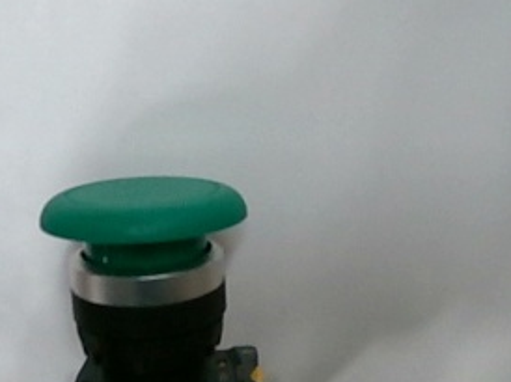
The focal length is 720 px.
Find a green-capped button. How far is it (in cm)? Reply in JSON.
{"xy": [138, 224], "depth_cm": 13.0}
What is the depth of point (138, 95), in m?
0.16
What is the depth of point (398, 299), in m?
0.17
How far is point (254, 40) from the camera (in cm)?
15.9
